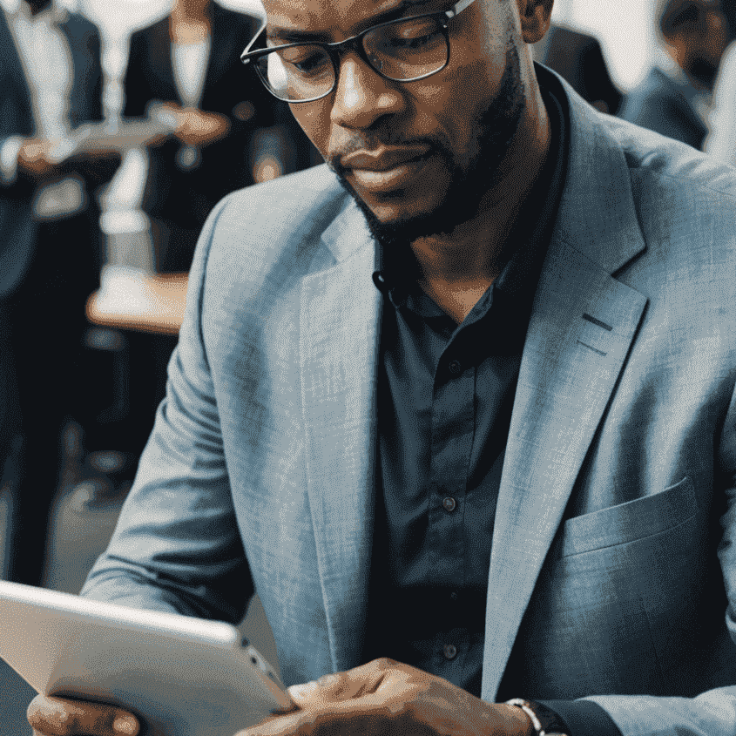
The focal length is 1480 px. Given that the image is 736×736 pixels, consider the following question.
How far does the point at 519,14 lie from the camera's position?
123 centimetres

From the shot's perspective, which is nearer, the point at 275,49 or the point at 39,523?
the point at 275,49

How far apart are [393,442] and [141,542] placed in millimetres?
272

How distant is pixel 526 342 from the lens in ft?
4.01

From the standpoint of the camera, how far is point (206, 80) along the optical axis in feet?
15.9

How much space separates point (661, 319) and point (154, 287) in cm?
368

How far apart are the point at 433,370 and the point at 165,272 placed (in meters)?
3.92

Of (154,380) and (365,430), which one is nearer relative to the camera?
(365,430)

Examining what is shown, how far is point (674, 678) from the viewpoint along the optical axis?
1160 mm

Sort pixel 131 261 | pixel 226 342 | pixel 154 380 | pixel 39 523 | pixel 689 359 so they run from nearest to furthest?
pixel 689 359 < pixel 226 342 < pixel 39 523 < pixel 154 380 < pixel 131 261

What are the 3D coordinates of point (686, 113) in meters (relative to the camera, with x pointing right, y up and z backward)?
(1.07, 0.85, -4.88)

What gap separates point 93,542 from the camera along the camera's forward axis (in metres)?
4.80

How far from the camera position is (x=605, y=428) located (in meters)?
1.16

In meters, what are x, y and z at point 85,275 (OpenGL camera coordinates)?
(-0.69, 0.23, -3.63)

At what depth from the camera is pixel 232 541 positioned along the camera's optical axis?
1.41 meters

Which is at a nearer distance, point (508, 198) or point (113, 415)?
point (508, 198)

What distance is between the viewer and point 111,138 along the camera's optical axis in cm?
344

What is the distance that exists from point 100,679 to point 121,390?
4171 mm

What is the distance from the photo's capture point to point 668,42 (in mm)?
5292

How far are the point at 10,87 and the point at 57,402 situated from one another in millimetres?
765

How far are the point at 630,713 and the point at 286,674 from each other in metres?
0.44

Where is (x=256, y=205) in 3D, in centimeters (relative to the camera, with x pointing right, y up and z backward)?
(-11, 16, -147)

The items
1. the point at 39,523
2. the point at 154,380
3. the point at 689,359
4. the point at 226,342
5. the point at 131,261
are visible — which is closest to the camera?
the point at 689,359
